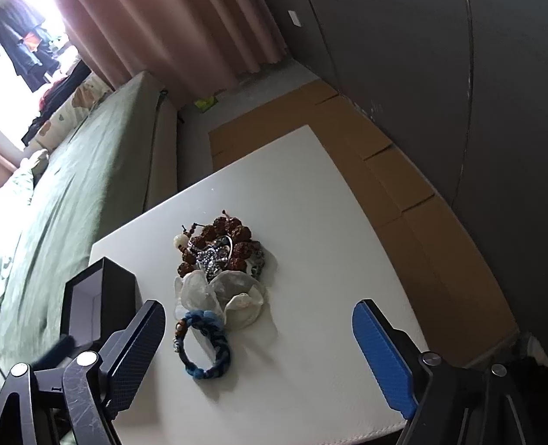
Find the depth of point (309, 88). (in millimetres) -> 1229 mm
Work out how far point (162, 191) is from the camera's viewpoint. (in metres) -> 0.882 m
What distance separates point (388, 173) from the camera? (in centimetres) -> 78.6 cm
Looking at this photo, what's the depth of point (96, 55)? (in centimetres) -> 109.0 cm
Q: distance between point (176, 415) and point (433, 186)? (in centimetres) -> 79.7 cm
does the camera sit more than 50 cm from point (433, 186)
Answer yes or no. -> yes
